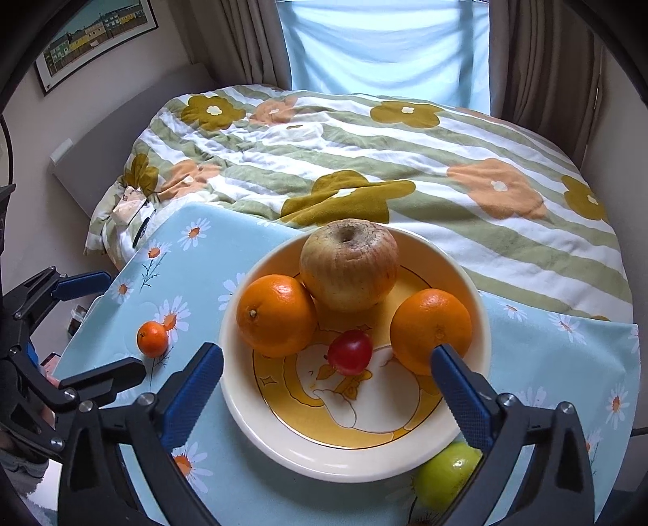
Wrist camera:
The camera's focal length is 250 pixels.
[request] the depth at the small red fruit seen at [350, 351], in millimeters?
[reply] 161
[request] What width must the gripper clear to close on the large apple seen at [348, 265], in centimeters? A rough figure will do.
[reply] 7
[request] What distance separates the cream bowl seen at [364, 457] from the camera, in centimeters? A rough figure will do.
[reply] 13
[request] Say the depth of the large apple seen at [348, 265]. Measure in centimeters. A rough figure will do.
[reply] 15
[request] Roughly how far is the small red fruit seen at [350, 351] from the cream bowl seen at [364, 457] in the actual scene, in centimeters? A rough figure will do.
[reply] 8
